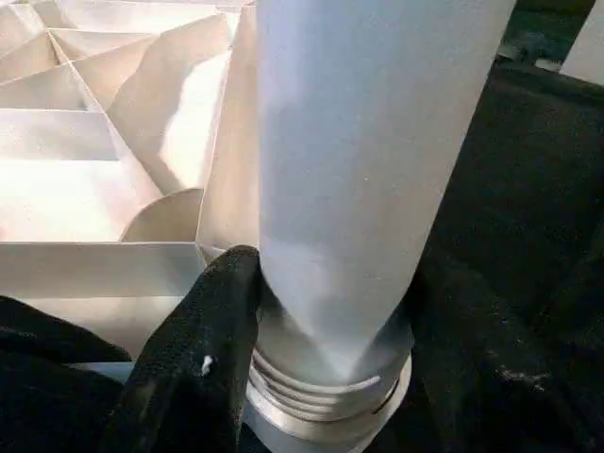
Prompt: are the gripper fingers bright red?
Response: No, they're black.

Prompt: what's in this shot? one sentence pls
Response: A white cylindrical piece is held upright between dark gripper fingers, with its lower end at a ringed fitting and a ribbed white part behind it.

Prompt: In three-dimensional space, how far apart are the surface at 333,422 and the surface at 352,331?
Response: 1.2 inches

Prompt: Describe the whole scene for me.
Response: Dark, textured gripper fingers sit on either side of a white cylindrical piece that runs from the top of the frame down to a ringed end. Behind it on the left is a pale part with thin ribs forming open compartments. The right side is mostly dark material in shadow.

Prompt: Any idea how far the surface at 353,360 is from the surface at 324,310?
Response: 0.7 inches

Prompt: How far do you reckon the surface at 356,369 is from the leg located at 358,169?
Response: 2.0 inches

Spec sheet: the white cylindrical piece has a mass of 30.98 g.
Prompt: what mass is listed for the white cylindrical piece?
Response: It's listed at 30.98 g.

